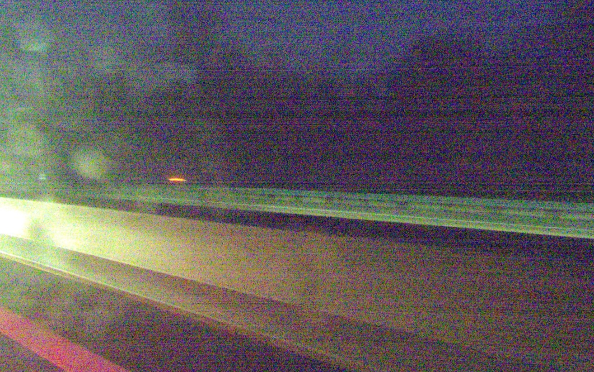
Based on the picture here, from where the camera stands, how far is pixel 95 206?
22.7 ft

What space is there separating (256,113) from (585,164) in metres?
21.6

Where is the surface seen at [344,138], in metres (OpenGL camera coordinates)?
(4.00, 3.98, -39.42)

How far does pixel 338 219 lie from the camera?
5.43m

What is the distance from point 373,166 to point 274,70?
448 inches

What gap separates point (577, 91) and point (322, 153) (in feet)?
72.7

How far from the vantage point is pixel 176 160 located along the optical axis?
4212 cm

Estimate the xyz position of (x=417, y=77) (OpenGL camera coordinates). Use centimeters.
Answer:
(754, 674, -2945)

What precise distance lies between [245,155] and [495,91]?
22.7 metres

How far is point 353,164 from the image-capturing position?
118ft

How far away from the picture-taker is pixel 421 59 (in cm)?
2975

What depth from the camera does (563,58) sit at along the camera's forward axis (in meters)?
32.0

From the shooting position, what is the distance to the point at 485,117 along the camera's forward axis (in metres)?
28.1

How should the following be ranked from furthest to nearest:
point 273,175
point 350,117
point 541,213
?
point 273,175 → point 350,117 → point 541,213

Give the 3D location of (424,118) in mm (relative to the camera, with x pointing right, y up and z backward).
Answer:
(7489, 3953, -27923)

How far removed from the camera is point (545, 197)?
63.4 feet

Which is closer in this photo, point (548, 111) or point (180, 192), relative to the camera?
point (548, 111)

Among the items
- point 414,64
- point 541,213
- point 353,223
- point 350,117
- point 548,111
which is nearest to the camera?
point 353,223

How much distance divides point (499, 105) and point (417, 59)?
242 inches

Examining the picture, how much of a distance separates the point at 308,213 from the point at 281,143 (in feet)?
105

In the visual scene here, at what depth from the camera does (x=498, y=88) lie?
26.0 m

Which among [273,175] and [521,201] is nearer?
[521,201]
